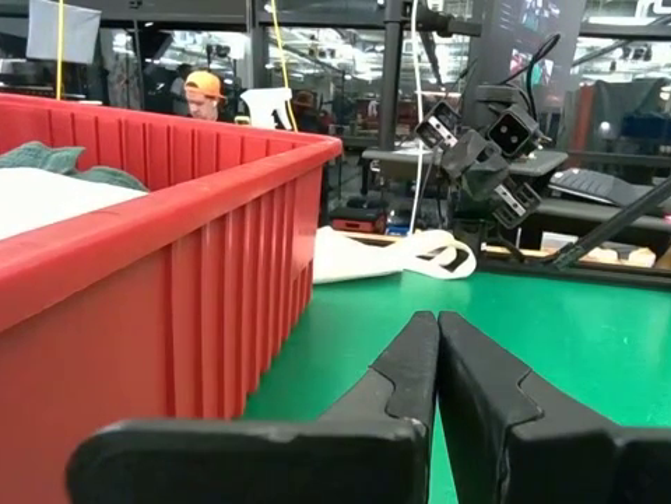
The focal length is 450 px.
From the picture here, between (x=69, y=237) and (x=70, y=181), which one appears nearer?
(x=69, y=237)

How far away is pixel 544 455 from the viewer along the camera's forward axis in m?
0.045

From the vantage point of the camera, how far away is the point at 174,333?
22.2cm

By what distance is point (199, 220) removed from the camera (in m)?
0.219

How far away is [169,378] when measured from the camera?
0.741 feet

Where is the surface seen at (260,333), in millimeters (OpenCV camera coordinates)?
(-60, 67, 379)

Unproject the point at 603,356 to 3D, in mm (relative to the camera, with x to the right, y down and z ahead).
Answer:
(299, 117, 474)

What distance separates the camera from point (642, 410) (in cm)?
38.1

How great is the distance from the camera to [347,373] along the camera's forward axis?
43.8 cm

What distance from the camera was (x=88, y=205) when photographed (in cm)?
37.0

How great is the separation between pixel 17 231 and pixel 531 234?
952 mm

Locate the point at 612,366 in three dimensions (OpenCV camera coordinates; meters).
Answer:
(0.298, 0.123, 0.455)

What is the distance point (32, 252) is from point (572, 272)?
29.54 inches

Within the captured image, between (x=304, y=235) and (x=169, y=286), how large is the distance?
11.02 inches

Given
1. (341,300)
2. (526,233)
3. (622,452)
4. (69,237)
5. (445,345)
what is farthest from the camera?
(526,233)

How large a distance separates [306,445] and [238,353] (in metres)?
0.309

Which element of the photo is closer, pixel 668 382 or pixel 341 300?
pixel 668 382

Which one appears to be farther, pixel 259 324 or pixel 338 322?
pixel 338 322

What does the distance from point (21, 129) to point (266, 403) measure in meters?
0.492

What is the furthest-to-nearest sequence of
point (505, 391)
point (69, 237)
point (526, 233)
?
1. point (526, 233)
2. point (69, 237)
3. point (505, 391)

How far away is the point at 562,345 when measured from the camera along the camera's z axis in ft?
1.632

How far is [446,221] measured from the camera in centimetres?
84.0

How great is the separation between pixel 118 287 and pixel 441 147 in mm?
495
